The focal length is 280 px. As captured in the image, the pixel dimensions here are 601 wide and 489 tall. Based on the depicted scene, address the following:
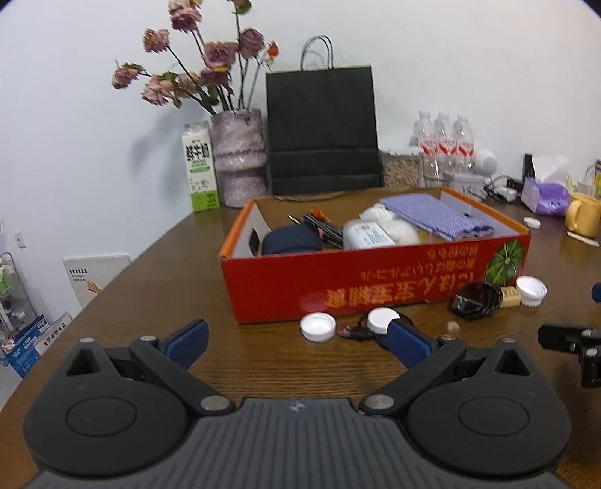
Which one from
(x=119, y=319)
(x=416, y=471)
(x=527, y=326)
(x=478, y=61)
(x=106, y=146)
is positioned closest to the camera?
(x=416, y=471)

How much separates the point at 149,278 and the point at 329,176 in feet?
1.495

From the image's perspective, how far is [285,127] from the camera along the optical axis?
0.611m

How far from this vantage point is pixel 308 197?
444 millimetres

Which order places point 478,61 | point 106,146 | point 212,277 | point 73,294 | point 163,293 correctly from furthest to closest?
point 73,294, point 106,146, point 478,61, point 212,277, point 163,293

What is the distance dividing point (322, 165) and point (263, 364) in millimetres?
521

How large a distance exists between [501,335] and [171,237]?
56.5 centimetres

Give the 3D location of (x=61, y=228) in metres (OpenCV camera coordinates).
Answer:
(-1.000, -0.100, 0.867)

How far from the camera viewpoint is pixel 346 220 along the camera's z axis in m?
0.459

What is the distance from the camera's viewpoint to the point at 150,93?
0.466 m

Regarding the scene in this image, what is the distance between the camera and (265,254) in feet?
1.083

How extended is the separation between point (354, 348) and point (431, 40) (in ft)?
2.744

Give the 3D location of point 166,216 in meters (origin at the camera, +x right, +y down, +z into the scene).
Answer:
(-0.426, -0.115, 0.830)

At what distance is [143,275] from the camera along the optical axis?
382 millimetres

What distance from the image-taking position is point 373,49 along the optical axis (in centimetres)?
60.0

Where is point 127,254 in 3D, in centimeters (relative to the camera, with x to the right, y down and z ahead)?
(-63.0, 0.8, 89.6)

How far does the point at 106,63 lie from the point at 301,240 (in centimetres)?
94.8

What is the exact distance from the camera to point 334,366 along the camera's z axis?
20.8 centimetres

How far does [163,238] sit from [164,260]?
4.94 inches

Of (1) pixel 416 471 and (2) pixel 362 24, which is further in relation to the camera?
(2) pixel 362 24

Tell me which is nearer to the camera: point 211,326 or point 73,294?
point 211,326

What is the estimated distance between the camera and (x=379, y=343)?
22.3 centimetres

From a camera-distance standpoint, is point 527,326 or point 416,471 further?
point 527,326
